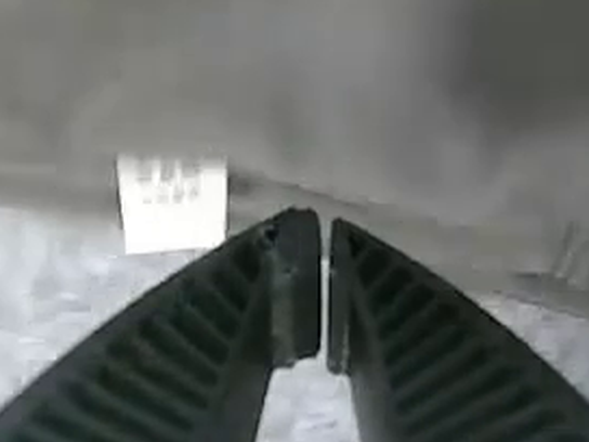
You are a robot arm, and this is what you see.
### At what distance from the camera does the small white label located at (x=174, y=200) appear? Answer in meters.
0.166 m

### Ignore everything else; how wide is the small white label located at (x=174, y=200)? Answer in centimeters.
1.8 cm

